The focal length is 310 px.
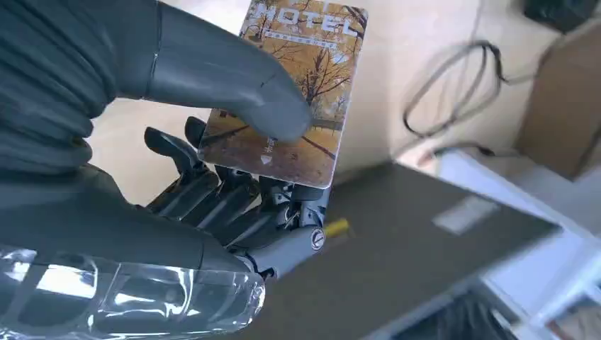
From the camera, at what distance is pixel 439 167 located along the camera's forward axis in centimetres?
57.2

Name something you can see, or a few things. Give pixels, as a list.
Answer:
- hotel card (324, 78)

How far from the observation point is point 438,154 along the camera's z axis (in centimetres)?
55.0

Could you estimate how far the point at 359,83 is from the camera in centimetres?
38.9
